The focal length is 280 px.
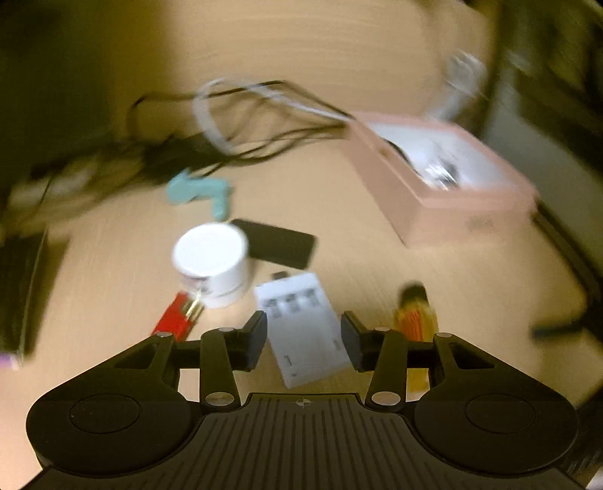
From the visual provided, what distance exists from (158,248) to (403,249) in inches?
9.17

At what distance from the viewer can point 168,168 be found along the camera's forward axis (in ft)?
1.03

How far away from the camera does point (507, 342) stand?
0.616ft

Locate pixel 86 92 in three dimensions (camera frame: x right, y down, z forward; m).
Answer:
(-0.204, -0.149, 0.175)

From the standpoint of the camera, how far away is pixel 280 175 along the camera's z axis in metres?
0.34

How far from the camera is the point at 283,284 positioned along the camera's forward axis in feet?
0.72

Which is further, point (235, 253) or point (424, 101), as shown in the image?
point (424, 101)

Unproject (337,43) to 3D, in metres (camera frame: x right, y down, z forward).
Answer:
(0.051, -0.297, 0.324)

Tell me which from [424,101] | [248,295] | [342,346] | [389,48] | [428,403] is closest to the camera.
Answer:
[428,403]

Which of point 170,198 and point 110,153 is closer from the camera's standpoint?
point 170,198

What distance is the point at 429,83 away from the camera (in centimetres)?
38.8

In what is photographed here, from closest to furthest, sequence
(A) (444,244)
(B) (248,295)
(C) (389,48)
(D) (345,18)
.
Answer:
(B) (248,295)
(A) (444,244)
(D) (345,18)
(C) (389,48)

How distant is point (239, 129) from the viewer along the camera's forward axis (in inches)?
15.33

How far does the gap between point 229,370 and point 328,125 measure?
420 mm

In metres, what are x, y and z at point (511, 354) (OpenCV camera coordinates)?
(0.178, 0.088, 0.179)

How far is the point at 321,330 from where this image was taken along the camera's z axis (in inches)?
7.67

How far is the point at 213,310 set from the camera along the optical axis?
20.2cm

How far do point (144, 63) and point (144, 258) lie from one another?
10.80 inches

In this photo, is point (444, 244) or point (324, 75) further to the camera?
point (324, 75)

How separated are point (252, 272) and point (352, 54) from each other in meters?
0.34

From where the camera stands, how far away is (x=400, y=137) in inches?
15.01

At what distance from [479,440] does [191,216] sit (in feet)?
0.96

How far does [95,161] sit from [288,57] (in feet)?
1.05
